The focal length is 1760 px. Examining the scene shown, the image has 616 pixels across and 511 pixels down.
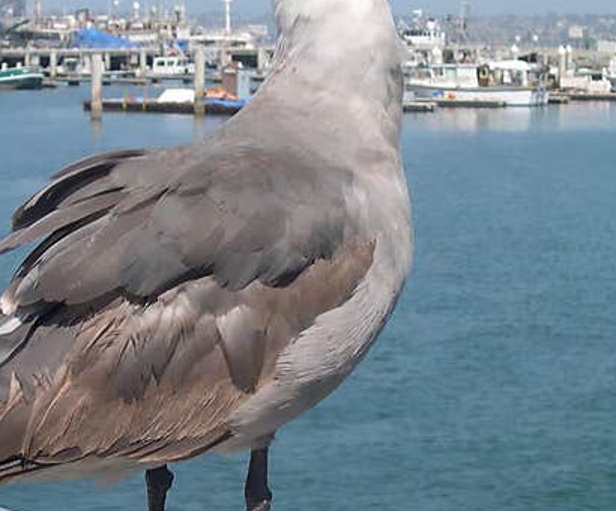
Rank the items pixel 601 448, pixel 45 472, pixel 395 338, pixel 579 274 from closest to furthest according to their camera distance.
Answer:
pixel 45 472 < pixel 601 448 < pixel 395 338 < pixel 579 274

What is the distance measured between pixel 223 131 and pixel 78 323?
53 centimetres

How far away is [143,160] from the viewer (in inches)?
123

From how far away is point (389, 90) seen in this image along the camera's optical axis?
3257 mm

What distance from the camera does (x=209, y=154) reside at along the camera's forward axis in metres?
3.02

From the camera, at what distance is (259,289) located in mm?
2986

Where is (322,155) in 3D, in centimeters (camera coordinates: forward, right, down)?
(308, 2, -17)

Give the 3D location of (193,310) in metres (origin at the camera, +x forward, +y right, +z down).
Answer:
(2.93, -0.19, 0.09)

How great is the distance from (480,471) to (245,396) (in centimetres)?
1897

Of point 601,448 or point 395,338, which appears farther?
point 395,338

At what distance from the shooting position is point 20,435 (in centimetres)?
267

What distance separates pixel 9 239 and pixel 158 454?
448 mm

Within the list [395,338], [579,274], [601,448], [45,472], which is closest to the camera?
[45,472]

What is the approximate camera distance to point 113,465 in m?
2.87

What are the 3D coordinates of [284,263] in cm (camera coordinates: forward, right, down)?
(298, -4, 1)

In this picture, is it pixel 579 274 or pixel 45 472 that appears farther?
pixel 579 274

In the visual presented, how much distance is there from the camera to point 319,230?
9.82 feet

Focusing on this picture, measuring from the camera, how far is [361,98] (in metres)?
3.18

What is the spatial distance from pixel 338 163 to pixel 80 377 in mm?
639

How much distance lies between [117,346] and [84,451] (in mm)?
192

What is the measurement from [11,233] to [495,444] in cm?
2010

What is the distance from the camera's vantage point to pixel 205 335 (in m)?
2.93
